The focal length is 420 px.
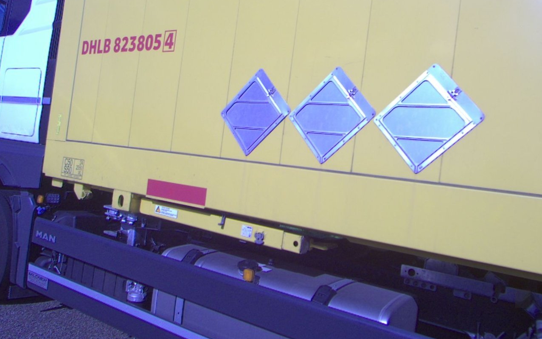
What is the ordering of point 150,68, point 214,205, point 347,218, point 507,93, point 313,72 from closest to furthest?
point 507,93
point 347,218
point 313,72
point 214,205
point 150,68

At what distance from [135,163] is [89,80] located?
821 mm

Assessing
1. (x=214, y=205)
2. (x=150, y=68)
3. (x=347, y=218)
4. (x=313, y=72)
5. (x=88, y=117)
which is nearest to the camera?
(x=347, y=218)

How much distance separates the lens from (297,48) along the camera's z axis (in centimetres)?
218

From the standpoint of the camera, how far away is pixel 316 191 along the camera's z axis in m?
2.07

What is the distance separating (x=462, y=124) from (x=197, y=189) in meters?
1.47

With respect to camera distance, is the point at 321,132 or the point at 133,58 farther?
the point at 133,58

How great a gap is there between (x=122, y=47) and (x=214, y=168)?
118 centimetres

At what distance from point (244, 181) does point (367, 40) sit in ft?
3.09

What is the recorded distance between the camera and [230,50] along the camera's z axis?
2427mm

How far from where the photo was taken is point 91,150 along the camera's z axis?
3.04 meters

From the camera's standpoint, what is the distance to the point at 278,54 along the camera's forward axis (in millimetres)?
2252

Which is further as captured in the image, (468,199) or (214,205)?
(214,205)

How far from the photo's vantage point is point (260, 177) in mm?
2249

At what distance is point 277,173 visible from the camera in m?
2.20

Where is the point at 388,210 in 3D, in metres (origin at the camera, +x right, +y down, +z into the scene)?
(0.53, 0.18, 1.88)

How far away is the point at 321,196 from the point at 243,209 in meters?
0.46

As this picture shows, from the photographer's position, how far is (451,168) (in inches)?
70.0

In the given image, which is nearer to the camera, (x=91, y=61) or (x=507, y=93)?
(x=507, y=93)

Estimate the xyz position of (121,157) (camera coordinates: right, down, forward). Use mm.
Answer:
(-1013, -77, 2863)

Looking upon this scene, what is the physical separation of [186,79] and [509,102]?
5.79 ft

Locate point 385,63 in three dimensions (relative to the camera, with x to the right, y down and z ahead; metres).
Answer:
(0.53, -0.48, 1.94)

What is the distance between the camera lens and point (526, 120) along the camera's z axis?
1623mm
